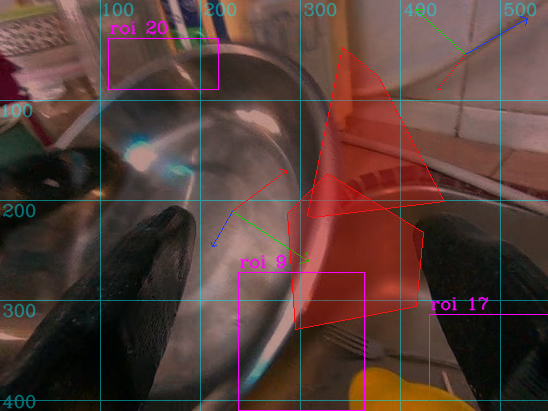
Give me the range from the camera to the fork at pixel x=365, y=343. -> 356 mm
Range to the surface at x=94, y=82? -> 357 mm
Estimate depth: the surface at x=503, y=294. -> 64 mm
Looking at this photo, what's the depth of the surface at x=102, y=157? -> 182 mm
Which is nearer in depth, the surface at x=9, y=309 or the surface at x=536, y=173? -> the surface at x=9, y=309
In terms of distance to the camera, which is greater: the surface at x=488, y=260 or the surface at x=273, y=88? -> the surface at x=273, y=88
